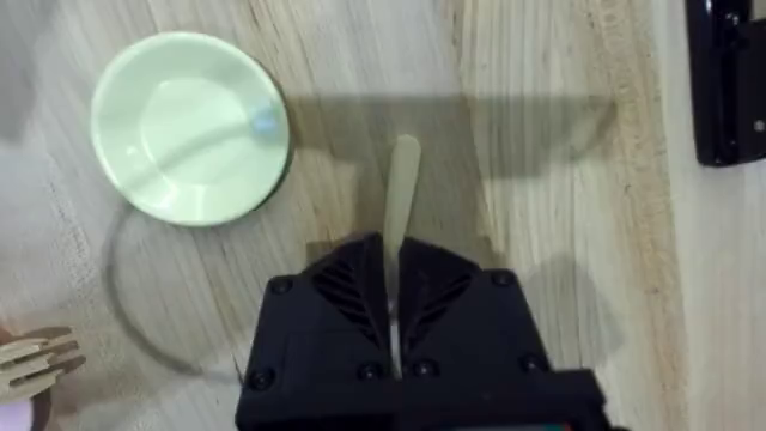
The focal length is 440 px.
- object width the pale plate @ 189,127: 8 centimeters
